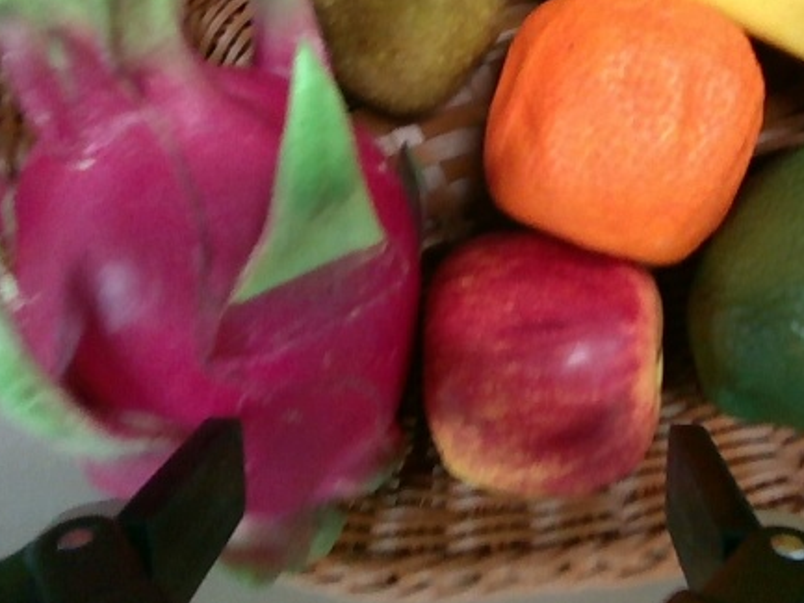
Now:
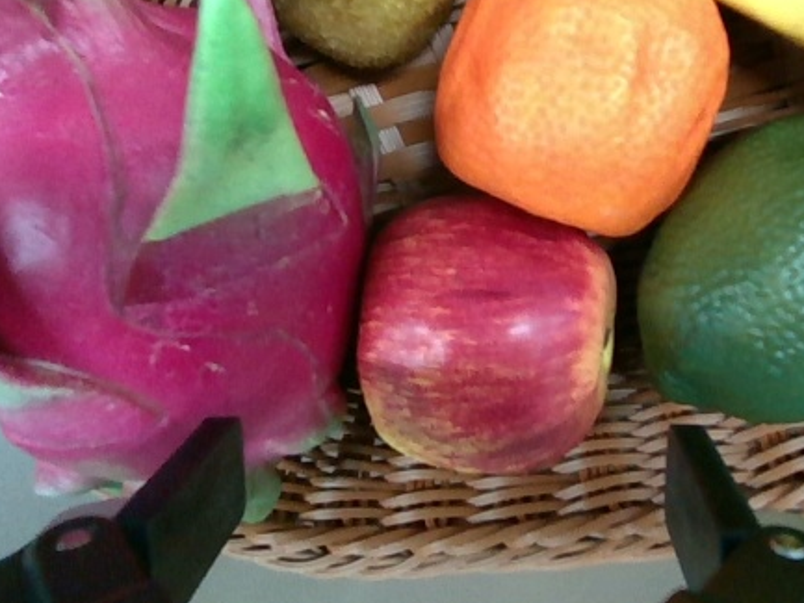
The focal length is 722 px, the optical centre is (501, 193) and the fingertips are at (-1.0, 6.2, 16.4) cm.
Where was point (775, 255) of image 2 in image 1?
out of view
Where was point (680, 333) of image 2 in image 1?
[737, 352]
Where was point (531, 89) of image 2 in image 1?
[586, 132]
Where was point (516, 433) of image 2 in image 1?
[583, 456]
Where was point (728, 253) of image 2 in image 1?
[779, 273]
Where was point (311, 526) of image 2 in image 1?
[379, 556]
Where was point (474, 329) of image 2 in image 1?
[536, 360]
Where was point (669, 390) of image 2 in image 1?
[725, 407]
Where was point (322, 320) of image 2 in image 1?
[387, 363]
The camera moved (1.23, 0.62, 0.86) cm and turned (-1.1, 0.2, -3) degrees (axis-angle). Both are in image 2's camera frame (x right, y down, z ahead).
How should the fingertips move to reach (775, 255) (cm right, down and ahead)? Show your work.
Same point in image 1: out of view, so can't triangulate
Depth by eye: about 16.0 cm
Right of the camera = (x - centre x) * depth / focal length = (775 - 501) * 16.0 / 722 = 6.1 cm
Down from the camera = (y - centre y) * depth / focal length = (255 - 193) * 16.0 / 722 = 1.4 cm
Offset = (right, down, depth) - fingertips = (6.1, 1.4, 16.0) - (-1.0, 6.2, 16.4) = (7.1, -4.8, -0.4) cm
Between the fingers? no
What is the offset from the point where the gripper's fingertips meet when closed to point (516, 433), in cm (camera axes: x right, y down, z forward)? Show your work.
Same point in image 1: (583, 456)
Lens distortion: small
Without the rotation = (583, 456) rotated by (1.1, -0.2, 3) degrees = (566, 444)
Disparity in x = 566 - 516 = 50 px
Pixels from centre = 566 - 501 = 65 px
Depth = (focal length * move right - pixels from centre * move ahead) / disparity = (722 * 1.23 - 65 * 0.86) / 50 = (888.06 - 55.9) / 50 = 832.16 / 50 = 16.6 cm
Right of the camera = (x - centre x) * depth / focal length = (516 - 501) * 16.6 / 722 = 0.3 cm
Down from the camera = (y - centre y) * depth / focal length = (433 - 193) * 16.6 / 722 = 5.5 cm
Offset = (right, down, depth) - fingertips = (0.3, 5.5, 16.6) - (-1.0, 6.2, 16.4) = (1.3, -0.7, 0.2) cm
Between the fingers? yes
